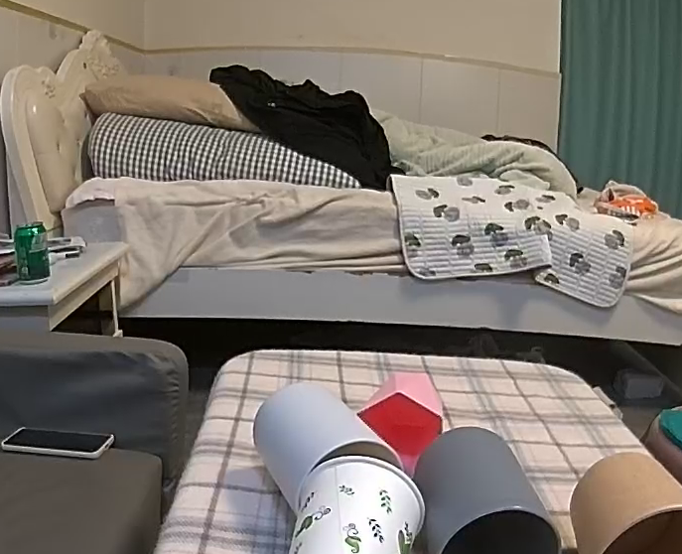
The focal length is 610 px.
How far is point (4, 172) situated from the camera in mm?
1491

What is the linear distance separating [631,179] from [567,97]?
0.569 m

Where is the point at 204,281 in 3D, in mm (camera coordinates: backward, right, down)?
(-1548, -346, 6)

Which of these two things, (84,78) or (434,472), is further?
(84,78)

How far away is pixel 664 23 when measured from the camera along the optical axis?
2.908 m

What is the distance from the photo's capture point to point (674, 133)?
3047 mm

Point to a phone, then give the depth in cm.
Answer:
(57, 441), 78.7 cm

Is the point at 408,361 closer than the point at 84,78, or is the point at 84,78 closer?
the point at 408,361

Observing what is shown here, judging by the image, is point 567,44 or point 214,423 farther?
point 567,44

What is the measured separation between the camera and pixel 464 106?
298.3 centimetres

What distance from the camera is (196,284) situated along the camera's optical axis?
1.550m

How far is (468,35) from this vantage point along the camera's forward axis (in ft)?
9.546

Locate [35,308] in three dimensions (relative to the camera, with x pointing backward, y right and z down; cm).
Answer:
(-100.4, -54.5, 3.6)

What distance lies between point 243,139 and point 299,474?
4.996ft

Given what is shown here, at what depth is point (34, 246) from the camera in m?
1.032

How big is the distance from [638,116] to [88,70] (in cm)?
270.5

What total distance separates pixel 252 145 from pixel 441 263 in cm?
62.9

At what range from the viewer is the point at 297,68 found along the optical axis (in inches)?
114.57
